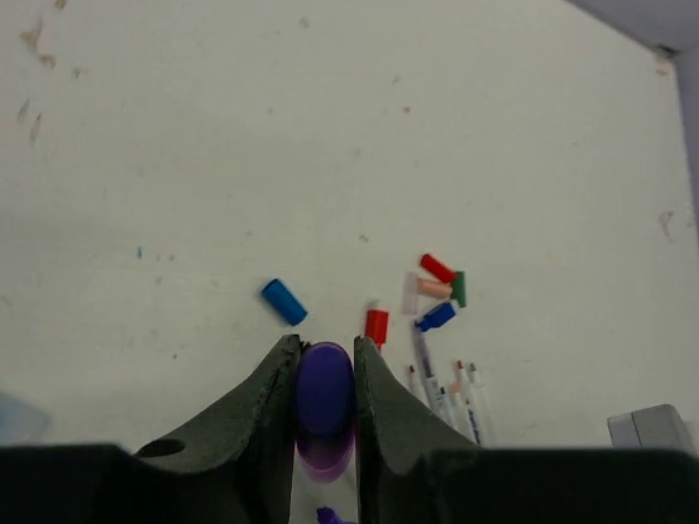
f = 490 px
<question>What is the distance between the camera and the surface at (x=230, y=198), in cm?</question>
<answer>32.3 cm</answer>
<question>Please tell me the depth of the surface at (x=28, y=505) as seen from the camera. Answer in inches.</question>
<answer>1.2 in</answer>
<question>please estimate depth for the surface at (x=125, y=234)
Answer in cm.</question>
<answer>28.7 cm</answer>
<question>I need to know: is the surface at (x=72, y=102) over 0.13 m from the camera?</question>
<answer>yep</answer>
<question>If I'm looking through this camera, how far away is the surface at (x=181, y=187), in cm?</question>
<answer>30.8 cm</answer>
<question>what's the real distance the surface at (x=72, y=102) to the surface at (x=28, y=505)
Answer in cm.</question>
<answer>30.4 cm</answer>
